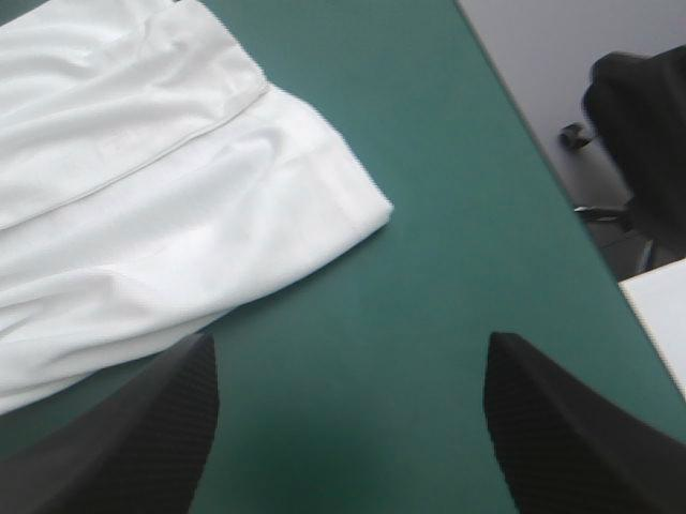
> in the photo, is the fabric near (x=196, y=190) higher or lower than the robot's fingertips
higher
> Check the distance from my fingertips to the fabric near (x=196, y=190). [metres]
0.182 meters
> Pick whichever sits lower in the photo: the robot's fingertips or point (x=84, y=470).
point (x=84, y=470)
